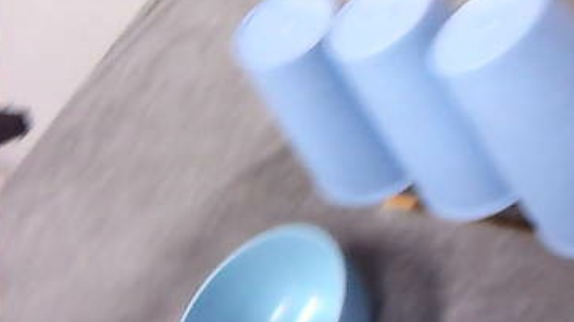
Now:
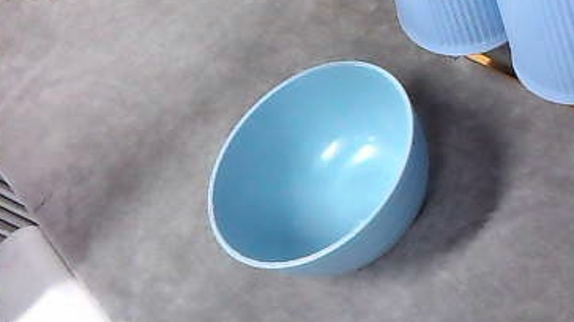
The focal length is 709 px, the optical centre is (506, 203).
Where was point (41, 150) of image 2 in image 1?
out of view
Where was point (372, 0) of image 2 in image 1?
[299, 177]
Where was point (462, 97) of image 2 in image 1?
[391, 238]
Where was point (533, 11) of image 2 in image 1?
[422, 147]
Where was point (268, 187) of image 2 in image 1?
out of view
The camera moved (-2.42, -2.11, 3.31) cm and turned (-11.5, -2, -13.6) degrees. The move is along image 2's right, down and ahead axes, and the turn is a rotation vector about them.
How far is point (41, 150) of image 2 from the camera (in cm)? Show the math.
Same point in image 1: out of view, so can't triangulate
Depth by eye: about 56.3 cm
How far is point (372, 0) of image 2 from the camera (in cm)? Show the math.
Same point in image 1: (299, 177)
Lens distortion: small
Without the rotation = (299, 177) rotated by (11.5, 2, 13.6) degrees = (348, -13)
Disparity in x = 348 - 372 = -24 px
Pixels from centre = 348 - 506 = -158 px
Depth = (focal length * move right - pixels from centre * move ahead) / disparity = (709 * (-2.42) - (-158) * 3.31) / (-24) = (-1715.78 - (-522.98)) / (-24) = -1192.8 / (-24) = 49.7 cm
